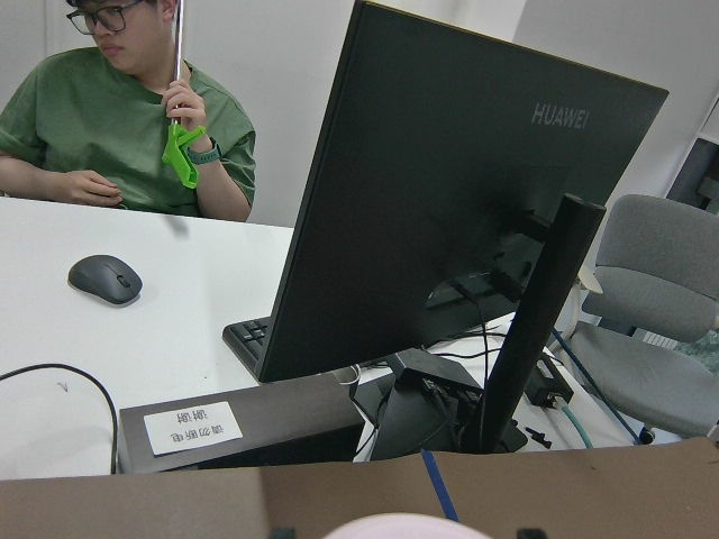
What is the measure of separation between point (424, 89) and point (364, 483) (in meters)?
0.313

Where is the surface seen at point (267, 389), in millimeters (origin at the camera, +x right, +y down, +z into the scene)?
(-98, 129, 550)

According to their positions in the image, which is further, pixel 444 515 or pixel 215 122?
pixel 215 122

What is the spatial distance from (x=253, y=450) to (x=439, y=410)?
242mm

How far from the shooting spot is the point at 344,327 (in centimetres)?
47.5

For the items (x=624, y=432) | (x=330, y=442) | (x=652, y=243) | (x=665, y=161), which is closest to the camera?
(x=330, y=442)

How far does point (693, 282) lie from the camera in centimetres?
168.2

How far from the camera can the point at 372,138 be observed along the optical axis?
0.367m

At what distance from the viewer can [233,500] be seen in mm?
385

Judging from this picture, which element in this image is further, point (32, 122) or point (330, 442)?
point (32, 122)

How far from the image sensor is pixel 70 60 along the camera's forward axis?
3.520 feet

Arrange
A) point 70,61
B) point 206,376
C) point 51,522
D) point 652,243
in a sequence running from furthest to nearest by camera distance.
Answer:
point 652,243
point 70,61
point 206,376
point 51,522

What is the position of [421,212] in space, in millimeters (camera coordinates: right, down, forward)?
(52, -47, 446)

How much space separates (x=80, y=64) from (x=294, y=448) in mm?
973

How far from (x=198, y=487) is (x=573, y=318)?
1473 mm

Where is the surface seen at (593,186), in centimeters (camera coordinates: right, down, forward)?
(28.7, -10.0, 64.1)

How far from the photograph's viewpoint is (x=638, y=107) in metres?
0.616

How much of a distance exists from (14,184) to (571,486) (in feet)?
3.795

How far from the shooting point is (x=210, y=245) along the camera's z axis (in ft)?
3.058

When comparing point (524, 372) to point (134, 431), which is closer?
point (134, 431)

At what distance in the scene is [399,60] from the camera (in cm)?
34.4

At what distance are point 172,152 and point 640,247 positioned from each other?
1.458 metres

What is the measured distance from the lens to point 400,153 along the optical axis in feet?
1.285
